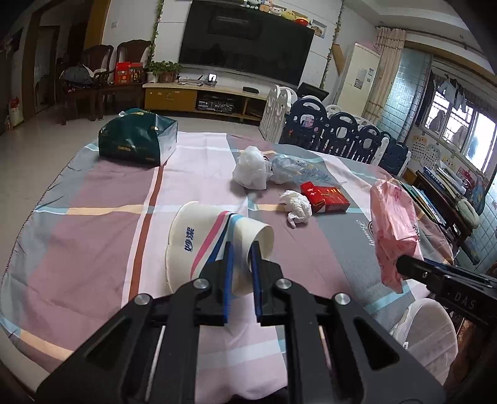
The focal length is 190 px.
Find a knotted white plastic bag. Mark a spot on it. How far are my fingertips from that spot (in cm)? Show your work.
Where the fingertips would meet: pixel (240, 249), depth: about 13.1 cm
Knotted white plastic bag: pixel (252, 169), depth: about 30.4 cm
Forward = object depth - fingertip depth = 30.4 - 13.1 = 17.3 cm
Right of the fingertips: about 1.9 cm
Down from the fingertips: about -8.3 cm
Straight-line distance = sqrt(forward^2 + right^2 + down^2) = sqrt(17.3^2 + 1.9^2 + (-8.3)^2) = 19.3 cm
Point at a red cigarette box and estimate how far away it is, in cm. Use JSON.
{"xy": [325, 197], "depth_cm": 33.4}
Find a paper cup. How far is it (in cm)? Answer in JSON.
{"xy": [217, 245], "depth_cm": 13.0}
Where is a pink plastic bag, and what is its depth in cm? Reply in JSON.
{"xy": [394, 227], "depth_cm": 14.3}
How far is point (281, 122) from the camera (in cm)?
146.7
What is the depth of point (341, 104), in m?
2.192
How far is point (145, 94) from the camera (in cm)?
175.3
